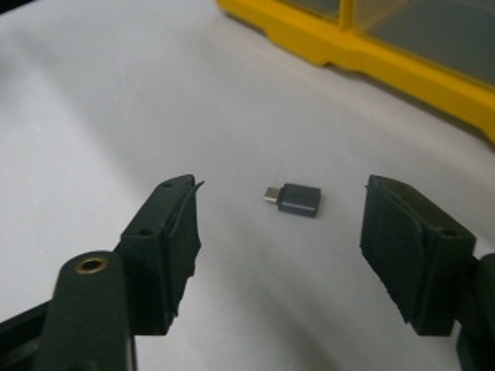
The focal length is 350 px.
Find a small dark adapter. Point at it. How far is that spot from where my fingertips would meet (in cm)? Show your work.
Where the fingertips would meet: at (280, 213), depth ≈ 11.2 cm
Small dark adapter: at (297, 197), depth ≈ 16.8 cm
Ahead = object depth − fingertip depth = 16.8 − 11.2 = 5.6 cm
Right of the fingertips ≈ 1.3 cm
Down from the fingertips ≈ -0.4 cm
Straight-line distance = √(ahead² + right² + down²) = √(5.6² + 1.3² + (-0.4)²) = 5.8 cm
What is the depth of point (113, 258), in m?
0.07
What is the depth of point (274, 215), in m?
0.17
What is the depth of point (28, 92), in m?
0.27
